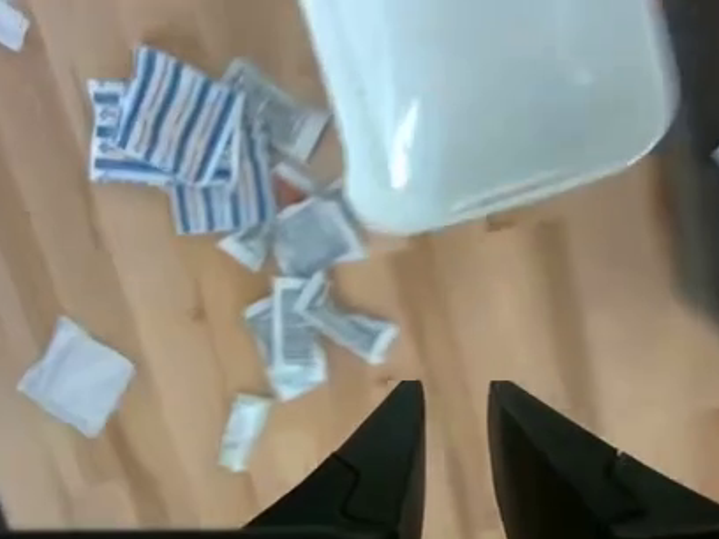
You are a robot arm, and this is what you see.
The left-right offset of the small white packet at column 249, row 406 with respect to the end effector is 4.4 inches to the left.
With respect to the gripper tips, the lateral displacement of the blue-striped packet at column 182, row 111 is 5.4 inches to the left.
The distance from the camera to the blue-striped packet at column 182, row 111 comes out to 12.2 inches.
Depth-wise, along the approach, the small white packet at column 249, row 406 lies in front of the fingers by 8.4 inches.
